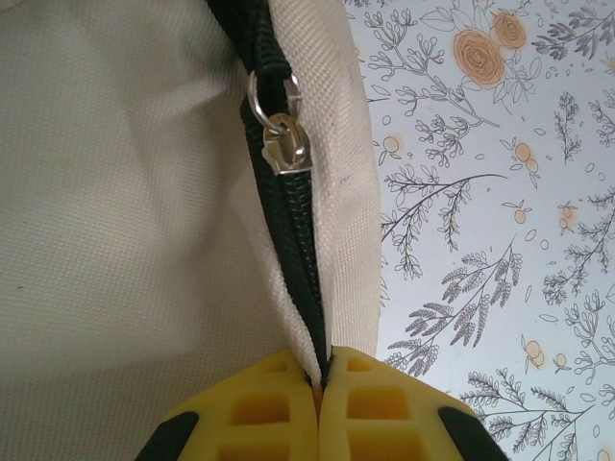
How far across, left or right, is the metal zipper slider at (282, 144) from the jaws? I need it in mm. Answer: 7 mm to the left, roughly.
From the gripper's perspective, how far above or below its aim is the metal zipper slider at (282, 144)? I need it in mm. Answer: Around 55 mm up, I think.
